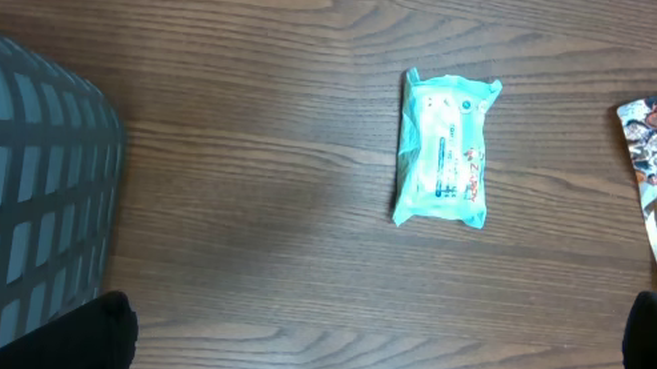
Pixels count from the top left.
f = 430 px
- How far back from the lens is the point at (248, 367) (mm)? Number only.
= 385
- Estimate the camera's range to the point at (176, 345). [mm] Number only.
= 380
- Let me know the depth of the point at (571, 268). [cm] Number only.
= 38.9
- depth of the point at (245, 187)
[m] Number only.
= 0.368
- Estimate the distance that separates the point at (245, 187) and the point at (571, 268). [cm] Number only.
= 30.3
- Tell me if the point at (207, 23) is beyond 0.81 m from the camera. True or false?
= false
